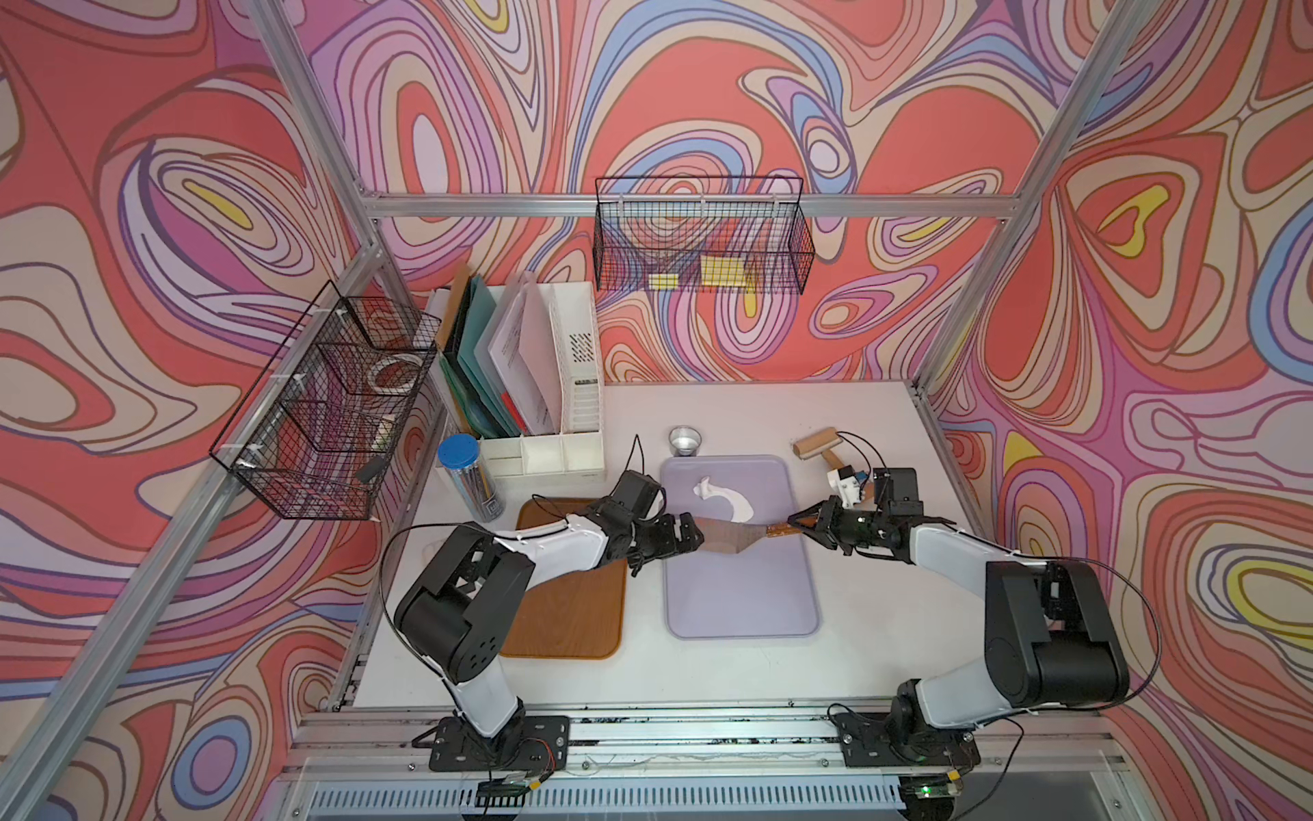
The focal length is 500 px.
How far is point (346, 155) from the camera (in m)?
0.840
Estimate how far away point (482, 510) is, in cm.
96.0
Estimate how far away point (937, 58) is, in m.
0.765
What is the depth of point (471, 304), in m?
0.939
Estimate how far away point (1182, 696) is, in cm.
64.8
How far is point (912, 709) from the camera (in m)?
0.668
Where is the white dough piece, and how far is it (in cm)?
(738, 511), 99.2 cm
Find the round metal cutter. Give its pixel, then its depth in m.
(684, 439), 1.112 m
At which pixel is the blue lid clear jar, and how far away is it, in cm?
(474, 481), 89.3 cm
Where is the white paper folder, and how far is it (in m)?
(522, 352), 0.859 m
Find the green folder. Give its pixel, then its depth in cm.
(492, 419), 97.4 cm
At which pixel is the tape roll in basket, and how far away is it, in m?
(374, 373), 0.878 m
